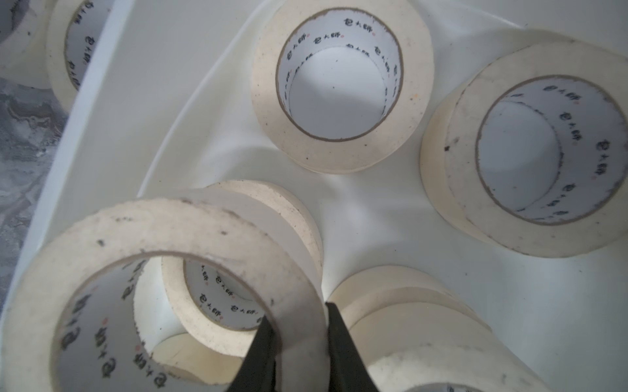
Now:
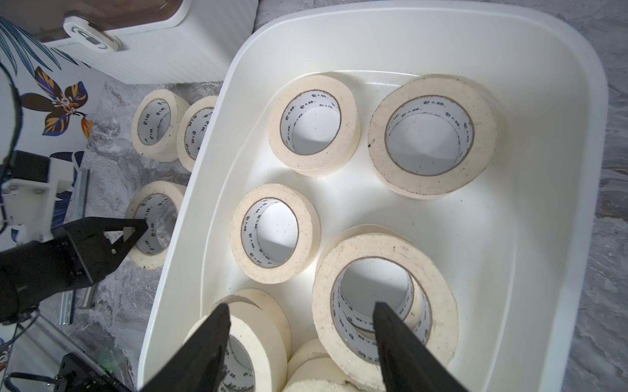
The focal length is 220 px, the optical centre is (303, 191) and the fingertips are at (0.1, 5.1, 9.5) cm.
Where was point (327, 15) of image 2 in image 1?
out of view
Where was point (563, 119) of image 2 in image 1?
out of view
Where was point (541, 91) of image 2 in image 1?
out of view
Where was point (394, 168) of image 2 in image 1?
[484, 199]
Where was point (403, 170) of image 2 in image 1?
[497, 204]
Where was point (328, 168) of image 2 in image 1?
[359, 170]
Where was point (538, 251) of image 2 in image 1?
out of view
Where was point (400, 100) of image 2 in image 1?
[520, 74]
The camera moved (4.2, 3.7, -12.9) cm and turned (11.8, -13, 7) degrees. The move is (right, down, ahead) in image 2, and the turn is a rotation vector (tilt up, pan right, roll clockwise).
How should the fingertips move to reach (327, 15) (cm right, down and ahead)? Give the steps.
Match in image 1: out of view, so can't triangulate
Depth ≈ 23.3 cm
Right of the camera ≈ 2.5 cm
Down from the camera ≈ -17.4 cm
Offset = (right, down, depth) - fingertips = (2.5, -17.4, 23.3) - (0.1, 5.1, 9.5) = (2.4, -22.5, 13.8) cm
Between the fingers? no
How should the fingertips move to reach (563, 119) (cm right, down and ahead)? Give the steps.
Match in image 1: out of view, so can't triangulate
Depth ≈ 16.3 cm
Right of the camera ≈ 19.3 cm
Down from the camera ≈ -5.0 cm
Offset = (right, down, depth) - fingertips = (19.3, -5.0, 16.3) - (0.1, 5.1, 9.5) = (19.2, -10.1, 6.8) cm
Between the fingers? no
